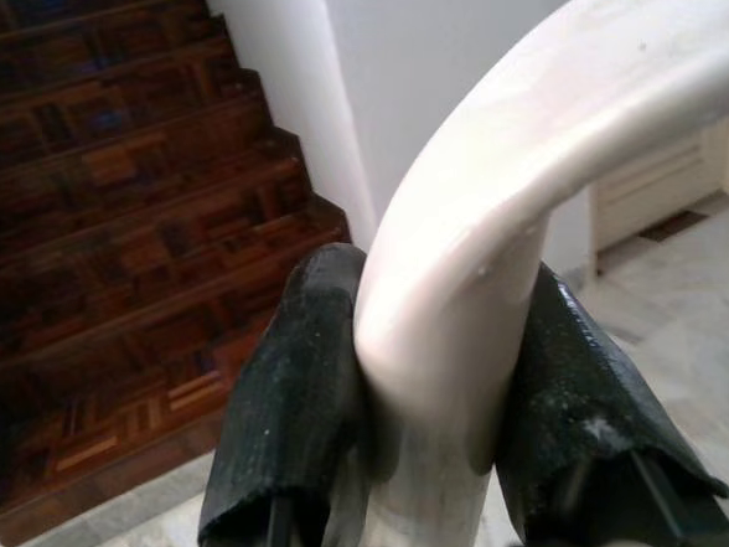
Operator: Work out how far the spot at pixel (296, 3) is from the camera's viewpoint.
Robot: ~92.2 centimeters
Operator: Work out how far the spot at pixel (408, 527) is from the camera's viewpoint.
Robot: ~7.7 centimeters
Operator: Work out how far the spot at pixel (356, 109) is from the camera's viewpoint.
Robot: ~91.8 centimeters
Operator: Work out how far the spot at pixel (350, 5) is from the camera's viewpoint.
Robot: ~85.2 centimeters
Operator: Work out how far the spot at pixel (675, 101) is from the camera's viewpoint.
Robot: ~6.7 centimeters
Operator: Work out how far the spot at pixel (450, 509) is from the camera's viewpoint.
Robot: ~7.6 centimeters
